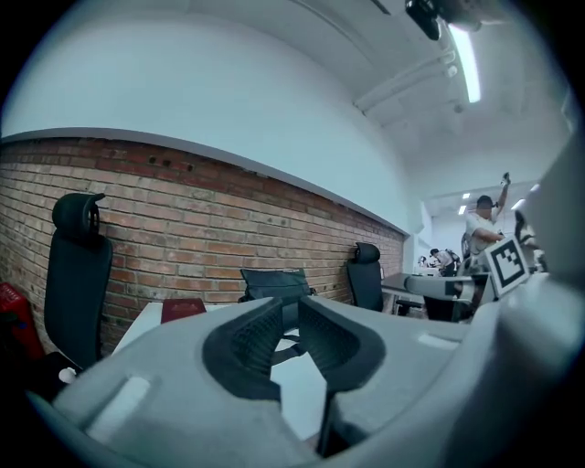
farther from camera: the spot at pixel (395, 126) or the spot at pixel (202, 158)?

spot at pixel (395, 126)

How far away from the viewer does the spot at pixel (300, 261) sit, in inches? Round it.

33

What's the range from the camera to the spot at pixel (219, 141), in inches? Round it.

19

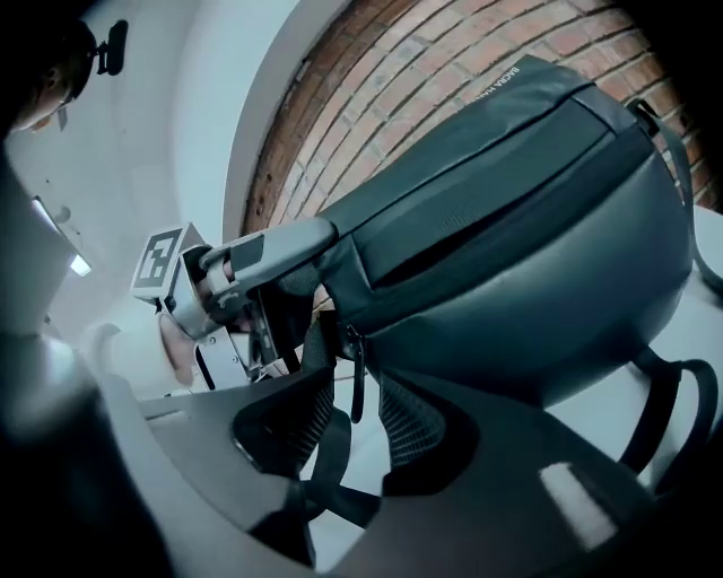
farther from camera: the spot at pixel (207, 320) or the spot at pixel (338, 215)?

spot at pixel (338, 215)

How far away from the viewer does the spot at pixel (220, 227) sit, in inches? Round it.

24

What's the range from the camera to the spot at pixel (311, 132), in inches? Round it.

14

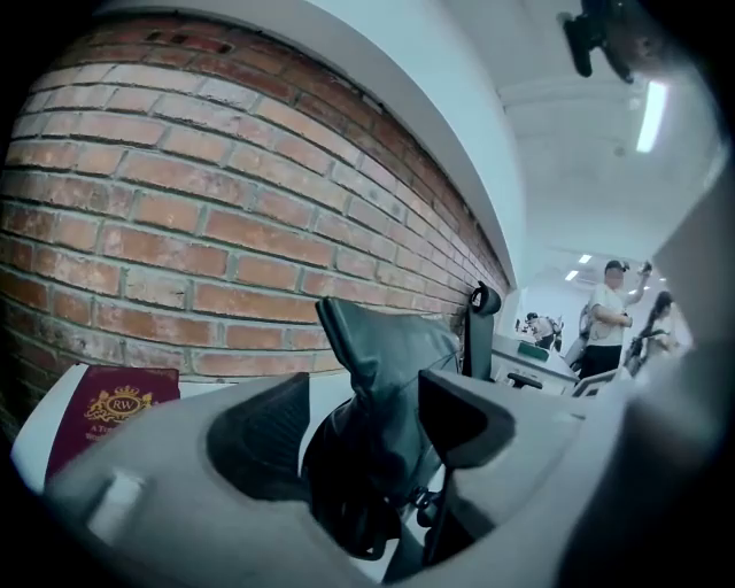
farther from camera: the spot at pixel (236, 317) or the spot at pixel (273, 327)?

spot at pixel (273, 327)

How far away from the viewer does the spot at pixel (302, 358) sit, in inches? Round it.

14

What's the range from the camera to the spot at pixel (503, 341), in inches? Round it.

52

